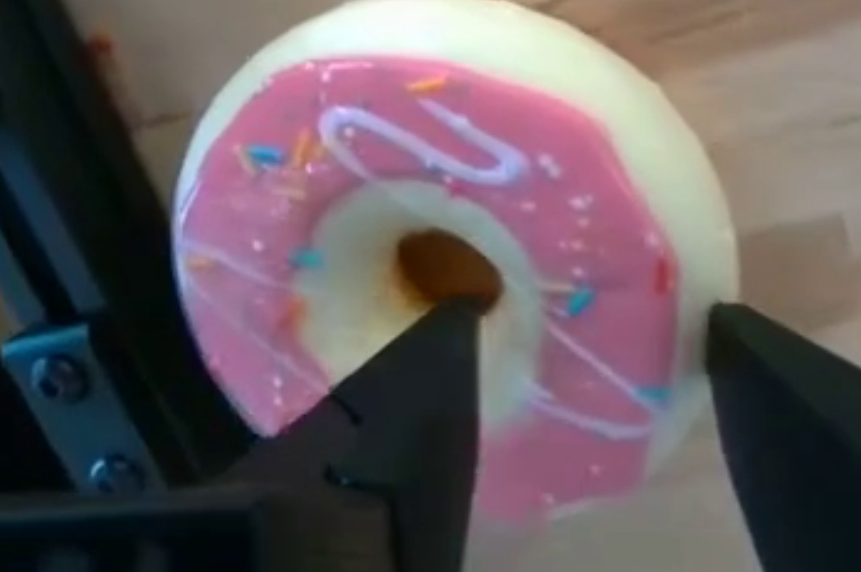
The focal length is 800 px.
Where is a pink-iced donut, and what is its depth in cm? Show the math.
Location: (354, 166)
Edges: (190, 143), (703, 339)
Size in the image = sqrt((703 - 190)**2 + (339 - 143)**2) = 549 px
Physical size ~ 7.5 cm
Depth = focal length * physical size / size in the image = 800 * 7.5 / 549 = 10.9 cm
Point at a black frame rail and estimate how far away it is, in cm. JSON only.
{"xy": [13, 228], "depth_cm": 12.7}
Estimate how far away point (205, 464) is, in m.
0.14
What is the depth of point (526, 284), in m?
0.10
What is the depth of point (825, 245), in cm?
12.3
